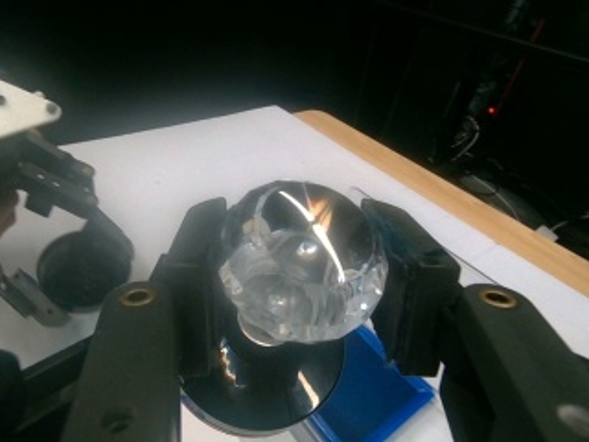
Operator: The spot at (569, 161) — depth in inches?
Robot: 65.1 inches.
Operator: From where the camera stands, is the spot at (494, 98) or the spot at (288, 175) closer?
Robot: The spot at (288, 175).
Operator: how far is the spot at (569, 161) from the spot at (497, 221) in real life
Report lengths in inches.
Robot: 56.0 inches.
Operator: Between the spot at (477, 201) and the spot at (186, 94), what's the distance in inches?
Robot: 34.6 inches.
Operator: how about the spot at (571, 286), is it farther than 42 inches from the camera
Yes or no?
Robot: No.
